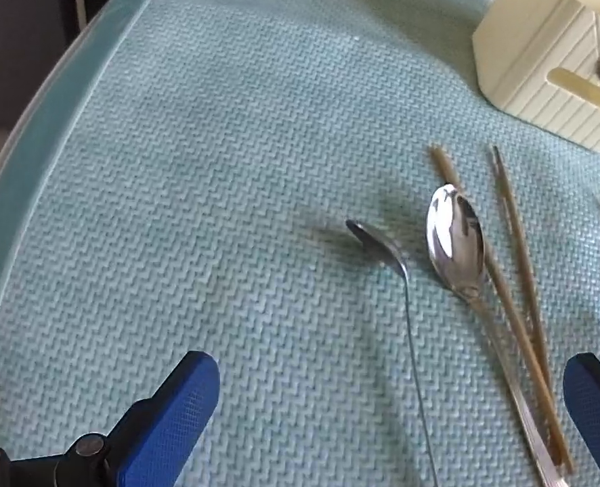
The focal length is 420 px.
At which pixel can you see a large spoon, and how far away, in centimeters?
[458, 250], 22.9 centimeters

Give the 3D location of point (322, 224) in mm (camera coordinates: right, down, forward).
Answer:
(13, -11, 238)

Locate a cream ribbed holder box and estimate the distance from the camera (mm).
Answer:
(577, 61), 249 mm

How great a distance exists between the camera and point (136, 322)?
19.6 centimetres

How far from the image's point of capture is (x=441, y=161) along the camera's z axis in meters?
0.273

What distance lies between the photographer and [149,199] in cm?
22.7

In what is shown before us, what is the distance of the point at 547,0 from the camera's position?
0.229 meters

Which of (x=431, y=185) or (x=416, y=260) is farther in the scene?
(x=431, y=185)

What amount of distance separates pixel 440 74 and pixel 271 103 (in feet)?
0.498

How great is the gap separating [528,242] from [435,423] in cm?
14.7

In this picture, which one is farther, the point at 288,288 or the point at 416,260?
the point at 416,260

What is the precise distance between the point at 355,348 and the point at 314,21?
10.70 inches

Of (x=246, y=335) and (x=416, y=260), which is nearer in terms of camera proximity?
(x=246, y=335)

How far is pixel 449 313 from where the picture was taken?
22.5cm

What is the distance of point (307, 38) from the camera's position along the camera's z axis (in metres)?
0.305

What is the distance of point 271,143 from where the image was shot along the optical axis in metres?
0.258

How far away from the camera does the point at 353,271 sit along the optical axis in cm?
22.8

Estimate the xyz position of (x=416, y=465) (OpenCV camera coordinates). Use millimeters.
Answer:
(53, 112, 182)

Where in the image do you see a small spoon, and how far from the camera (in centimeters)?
(380, 244), 23.2 centimeters

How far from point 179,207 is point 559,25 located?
28.6 centimetres

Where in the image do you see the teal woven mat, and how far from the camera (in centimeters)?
(191,196), 23.2 centimeters
